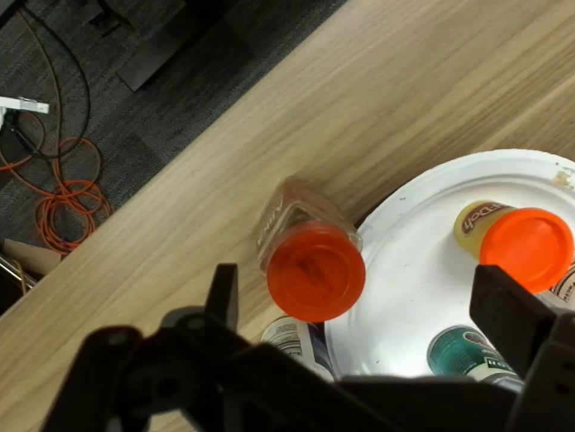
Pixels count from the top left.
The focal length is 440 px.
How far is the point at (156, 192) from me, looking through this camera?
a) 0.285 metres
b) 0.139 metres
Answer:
a)
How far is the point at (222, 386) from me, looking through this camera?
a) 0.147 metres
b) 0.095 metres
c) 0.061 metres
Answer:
b)
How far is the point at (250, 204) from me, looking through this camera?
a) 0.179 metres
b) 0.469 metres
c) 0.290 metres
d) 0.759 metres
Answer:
c)
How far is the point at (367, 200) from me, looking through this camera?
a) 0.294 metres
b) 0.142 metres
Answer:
a)
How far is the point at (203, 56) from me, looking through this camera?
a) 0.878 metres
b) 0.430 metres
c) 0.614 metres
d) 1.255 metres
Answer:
d)
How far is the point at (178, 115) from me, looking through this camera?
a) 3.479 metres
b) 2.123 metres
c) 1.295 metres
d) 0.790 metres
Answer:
c)
